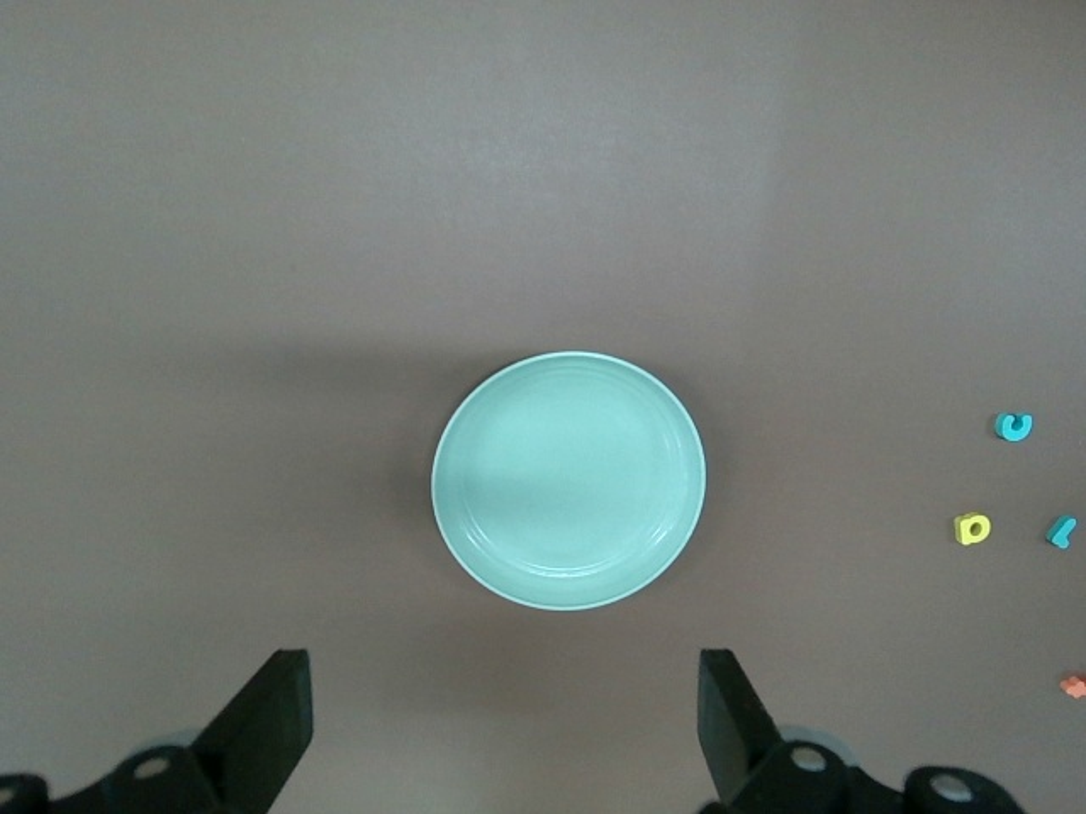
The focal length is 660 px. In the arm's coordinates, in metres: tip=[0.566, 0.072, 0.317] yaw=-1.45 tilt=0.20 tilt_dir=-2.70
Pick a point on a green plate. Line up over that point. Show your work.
Green plate: at (569, 477)
Going straight down, the gripper lands at: (504, 382)
Gap right in the image ≈ 0.046 m
Gap up in the image ≈ -0.078 m
Image right, in the arm's axes = (cos(yaw), sin(yaw)) = (cos(-1.45), sin(-1.45)) = (0.121, -0.993)
Image up, in the arm's axes = (-sin(yaw), cos(yaw)) = (0.993, 0.121)
Move = gap right * image right + gap up * image up = 0.046 * (0.121, -0.993) + (-0.078) * (0.993, 0.121) = (-0.072, -0.055) m
Target = tip + move = (0.566, 0.072) + (-0.072, -0.055) = (0.494, 0.017) m
Distance to move = sqrt((-0.072)^2 + (-0.055)^2) = 0.091 m
Already lined up (within 0.02 m)? 0.091 >= 0.02, so no
